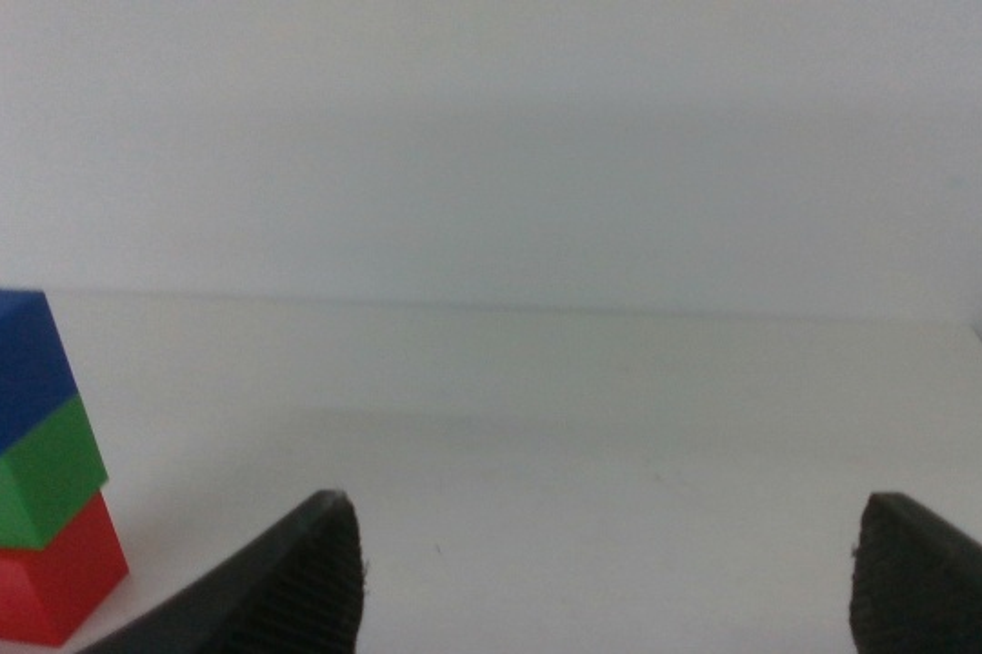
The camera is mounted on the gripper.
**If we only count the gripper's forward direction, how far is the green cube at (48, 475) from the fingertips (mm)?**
213

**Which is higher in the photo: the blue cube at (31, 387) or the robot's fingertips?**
the blue cube at (31, 387)

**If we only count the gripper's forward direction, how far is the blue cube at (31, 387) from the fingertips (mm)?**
218

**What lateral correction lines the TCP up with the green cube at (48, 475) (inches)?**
9.2 to the left

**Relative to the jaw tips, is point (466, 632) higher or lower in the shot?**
lower

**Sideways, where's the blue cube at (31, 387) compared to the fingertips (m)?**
0.235 to the left

